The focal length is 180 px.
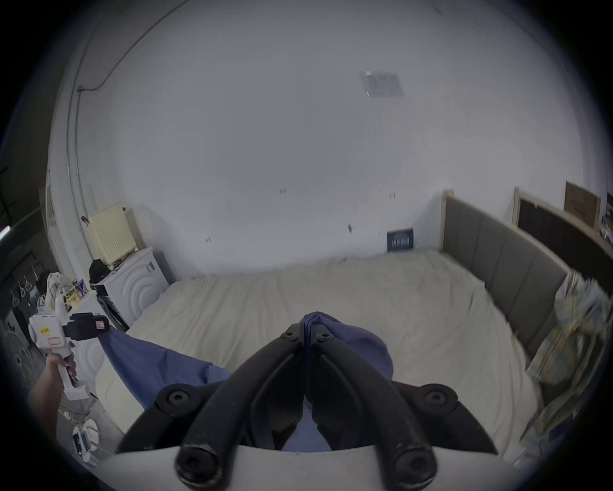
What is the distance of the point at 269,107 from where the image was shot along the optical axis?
31.14 inches

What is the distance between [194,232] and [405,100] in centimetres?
159.3

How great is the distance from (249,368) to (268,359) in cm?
1.1

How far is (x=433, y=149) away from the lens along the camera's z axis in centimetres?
79.3

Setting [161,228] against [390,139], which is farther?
[161,228]

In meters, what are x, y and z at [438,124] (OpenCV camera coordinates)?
(0.784, -0.719, 0.721)

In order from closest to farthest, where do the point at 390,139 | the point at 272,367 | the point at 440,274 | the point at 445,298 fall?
the point at 272,367 < the point at 445,298 < the point at 440,274 < the point at 390,139

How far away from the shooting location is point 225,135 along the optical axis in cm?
86.0

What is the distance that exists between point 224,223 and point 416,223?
47.28 inches

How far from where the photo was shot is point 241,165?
0.930 m

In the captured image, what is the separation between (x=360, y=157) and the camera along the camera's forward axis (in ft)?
2.860

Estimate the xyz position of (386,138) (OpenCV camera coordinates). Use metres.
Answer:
(0.432, -0.578, 0.813)

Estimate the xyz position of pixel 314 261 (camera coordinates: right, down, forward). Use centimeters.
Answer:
(5.1, 10.1, 112.4)

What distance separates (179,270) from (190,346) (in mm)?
923

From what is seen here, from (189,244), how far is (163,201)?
390 millimetres

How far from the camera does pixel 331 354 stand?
74 mm

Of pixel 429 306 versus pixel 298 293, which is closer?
pixel 429 306

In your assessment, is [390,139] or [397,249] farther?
[397,249]

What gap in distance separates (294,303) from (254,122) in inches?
38.11

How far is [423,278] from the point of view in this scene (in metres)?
0.737

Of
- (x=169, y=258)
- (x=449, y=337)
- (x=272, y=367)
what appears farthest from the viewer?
(x=169, y=258)

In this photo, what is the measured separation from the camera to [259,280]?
1.033m

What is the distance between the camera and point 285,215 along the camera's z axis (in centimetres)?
103.0
